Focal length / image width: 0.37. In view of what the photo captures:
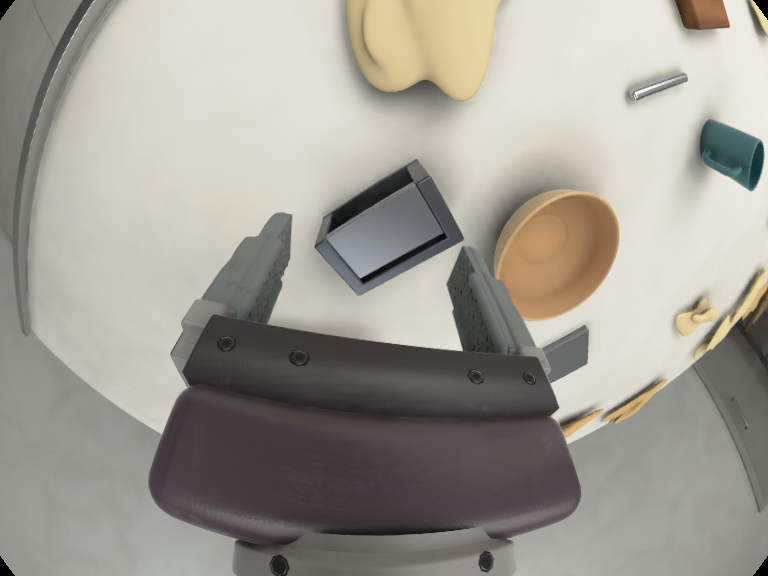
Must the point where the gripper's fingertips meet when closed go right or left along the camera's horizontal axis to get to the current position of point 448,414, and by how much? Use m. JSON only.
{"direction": "right", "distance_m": 0.019}

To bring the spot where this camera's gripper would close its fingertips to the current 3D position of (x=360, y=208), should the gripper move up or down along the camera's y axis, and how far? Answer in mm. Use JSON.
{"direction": "up", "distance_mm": 50}

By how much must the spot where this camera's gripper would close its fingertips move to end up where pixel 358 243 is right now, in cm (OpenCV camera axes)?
(-1.4, -1.3, 5.5)

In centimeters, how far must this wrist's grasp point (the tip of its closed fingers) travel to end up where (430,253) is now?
7.6

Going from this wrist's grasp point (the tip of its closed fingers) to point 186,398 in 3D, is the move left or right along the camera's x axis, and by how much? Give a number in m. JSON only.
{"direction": "left", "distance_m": 0.034}

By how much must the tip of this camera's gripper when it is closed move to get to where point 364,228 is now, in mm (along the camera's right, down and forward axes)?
(-9, -22, 47)

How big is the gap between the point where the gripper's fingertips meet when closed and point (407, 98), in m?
0.136

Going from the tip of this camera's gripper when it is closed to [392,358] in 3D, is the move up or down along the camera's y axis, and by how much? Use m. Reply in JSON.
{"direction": "down", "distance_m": 0.037}

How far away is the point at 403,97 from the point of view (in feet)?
0.614

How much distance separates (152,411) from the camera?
0.520 m

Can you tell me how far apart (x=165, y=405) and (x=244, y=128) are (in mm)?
648

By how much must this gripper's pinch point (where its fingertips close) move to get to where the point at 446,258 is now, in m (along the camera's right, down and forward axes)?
(0.069, -0.010, 0.132)

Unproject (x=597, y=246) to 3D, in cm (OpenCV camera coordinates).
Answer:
(23.5, -4.6, 24.6)

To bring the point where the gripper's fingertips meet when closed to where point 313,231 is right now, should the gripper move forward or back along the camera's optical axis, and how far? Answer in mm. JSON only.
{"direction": "forward", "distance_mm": 105}

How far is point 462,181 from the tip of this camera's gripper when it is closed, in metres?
0.134

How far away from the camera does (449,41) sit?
0.430 ft

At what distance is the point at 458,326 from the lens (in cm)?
13.3

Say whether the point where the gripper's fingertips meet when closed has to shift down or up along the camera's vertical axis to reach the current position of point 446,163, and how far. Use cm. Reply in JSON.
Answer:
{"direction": "up", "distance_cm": 8.7}

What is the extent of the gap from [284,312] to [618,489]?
9.906 feet

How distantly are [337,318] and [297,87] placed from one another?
247mm
